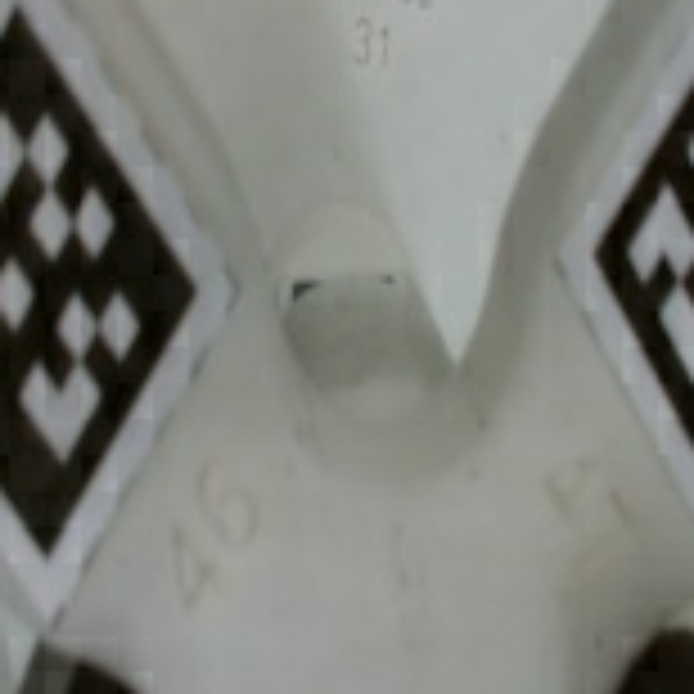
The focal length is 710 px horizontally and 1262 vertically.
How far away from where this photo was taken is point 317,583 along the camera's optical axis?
6.6cm

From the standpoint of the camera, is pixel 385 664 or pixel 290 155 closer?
pixel 385 664

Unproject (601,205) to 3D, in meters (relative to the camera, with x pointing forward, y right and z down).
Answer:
(0.063, 0.022, -0.007)

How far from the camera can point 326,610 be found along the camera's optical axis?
67 millimetres

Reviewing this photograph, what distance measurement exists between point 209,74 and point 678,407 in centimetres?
12.5

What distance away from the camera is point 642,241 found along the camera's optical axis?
6.4 centimetres

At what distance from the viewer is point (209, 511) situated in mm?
65

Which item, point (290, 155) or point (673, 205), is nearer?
point (673, 205)

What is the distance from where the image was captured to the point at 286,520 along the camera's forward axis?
65 millimetres

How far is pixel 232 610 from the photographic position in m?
0.067

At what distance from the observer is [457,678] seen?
6.8 cm

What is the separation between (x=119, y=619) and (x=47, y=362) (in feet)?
0.048

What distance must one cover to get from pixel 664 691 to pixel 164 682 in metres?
0.049

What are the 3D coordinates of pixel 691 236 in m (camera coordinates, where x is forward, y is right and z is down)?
(0.066, 0.032, -0.006)

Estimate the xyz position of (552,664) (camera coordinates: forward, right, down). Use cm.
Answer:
(6.9, 2.0, 1.7)

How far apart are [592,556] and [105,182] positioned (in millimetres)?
49

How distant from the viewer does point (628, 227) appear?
2.51 inches

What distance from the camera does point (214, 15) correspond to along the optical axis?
166 millimetres
